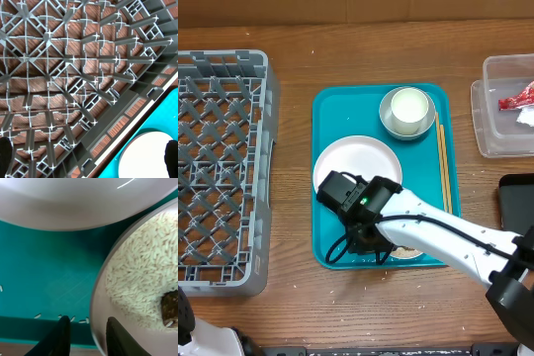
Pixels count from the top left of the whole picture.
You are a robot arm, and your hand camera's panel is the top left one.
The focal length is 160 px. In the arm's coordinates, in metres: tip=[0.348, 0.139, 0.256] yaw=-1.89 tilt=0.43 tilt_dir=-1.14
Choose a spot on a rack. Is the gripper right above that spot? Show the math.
Rack: pixel (54, 74)
Where the gripper would land: (50, 85)
Error right in the image ≈ 0.008 m
Error up in the image ≈ 0.023 m
Image right, in the arm's axes = (cos(yaw), sin(yaw)) = (cos(-1.89), sin(-1.89)) = (-0.314, -0.949)
Image up, in the arm's axes = (-sin(yaw), cos(yaw)) = (0.949, -0.314)
Move = error right * image right + error up * image up = 0.008 * (-0.314, -0.949) + 0.023 * (0.949, -0.314) = (0.019, -0.015) m
New position = tip + move = (0.348, 0.139) + (0.019, -0.015) = (0.367, 0.124) m
Distance to move = sqrt(0.019^2 + (-0.015)^2) = 0.024 m
Lined up (within 0.02 m)? 0.024 >= 0.02, so no
